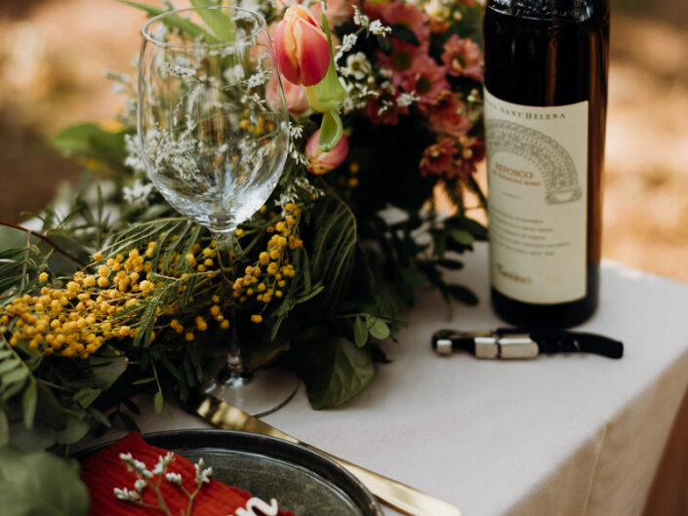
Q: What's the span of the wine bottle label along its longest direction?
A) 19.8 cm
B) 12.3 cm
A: B
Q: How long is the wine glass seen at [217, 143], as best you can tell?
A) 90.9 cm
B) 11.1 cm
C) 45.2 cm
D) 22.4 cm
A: D
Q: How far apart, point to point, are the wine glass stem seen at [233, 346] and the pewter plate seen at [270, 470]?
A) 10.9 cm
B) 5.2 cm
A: A
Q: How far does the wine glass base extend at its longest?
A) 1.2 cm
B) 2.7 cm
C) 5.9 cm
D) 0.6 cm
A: C
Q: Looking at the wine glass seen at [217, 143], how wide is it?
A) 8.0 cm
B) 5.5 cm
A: A
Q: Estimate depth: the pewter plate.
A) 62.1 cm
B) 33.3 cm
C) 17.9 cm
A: A
